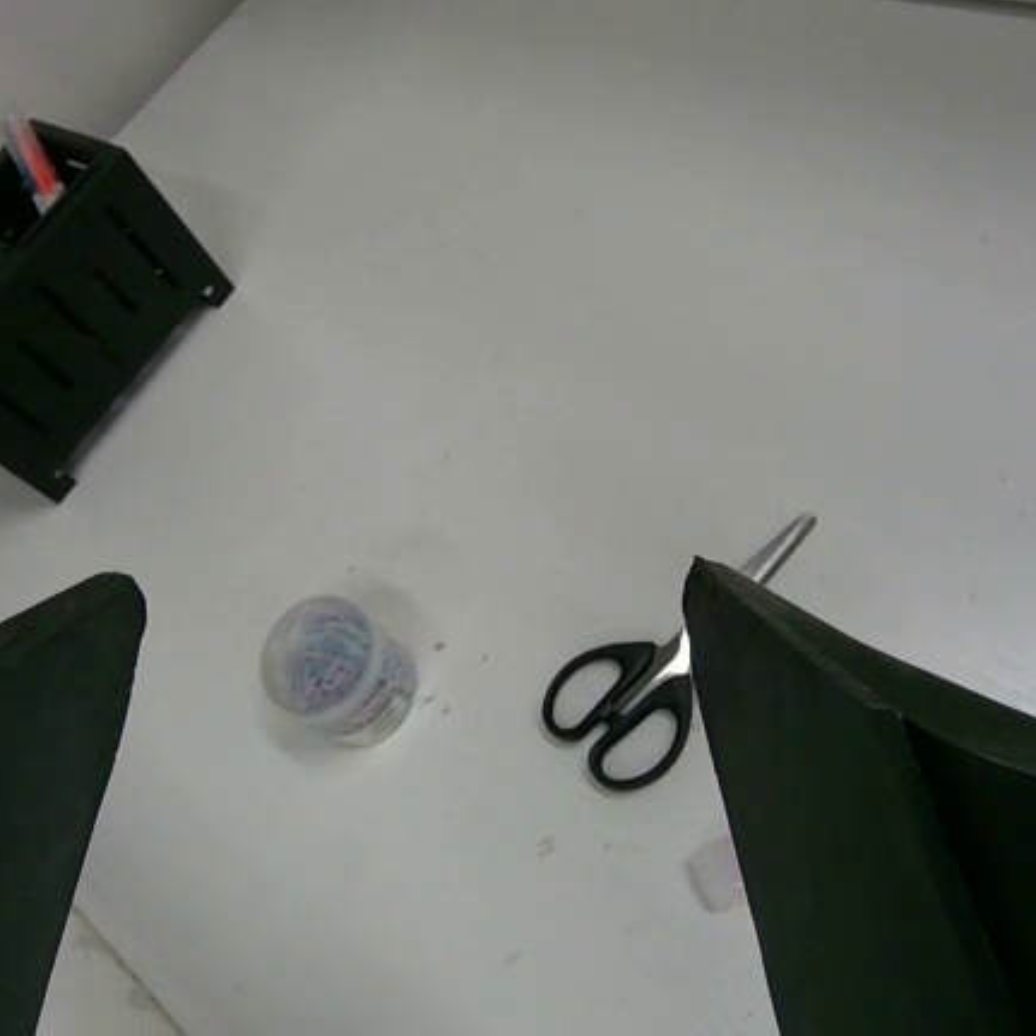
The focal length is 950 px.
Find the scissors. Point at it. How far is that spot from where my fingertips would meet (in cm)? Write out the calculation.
Where the fingertips would meet: pixel (411, 588), depth ≈ 14.9 cm
Scissors: pixel (657, 681), depth ≈ 42.3 cm
Ahead = object depth − fingertip depth = 42.3 − 14.9 = 27.4 cm
Right of the fingertips ≈ 10.0 cm
Down from the fingertips ≈ 7.7 cm
Total distance = √(ahead² + right² + down²) = √(27.4² + 10.0² + 7.7²) = 30.2 cm
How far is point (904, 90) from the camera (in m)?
0.548
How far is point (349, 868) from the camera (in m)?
0.431
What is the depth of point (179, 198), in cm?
72.8
